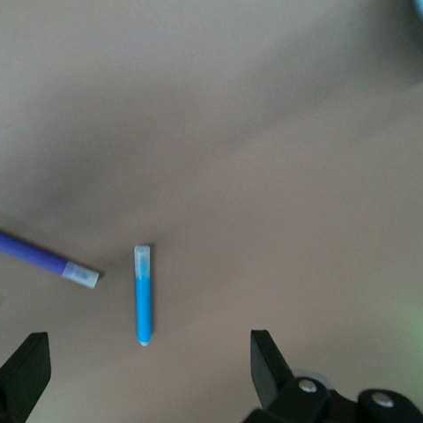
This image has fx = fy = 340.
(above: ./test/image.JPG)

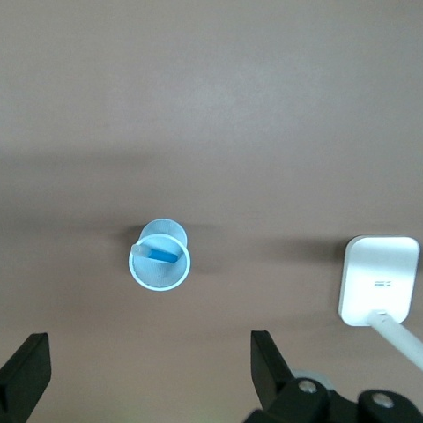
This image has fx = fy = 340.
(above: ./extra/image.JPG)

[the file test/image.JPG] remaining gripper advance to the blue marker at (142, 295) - 0.198 metres.
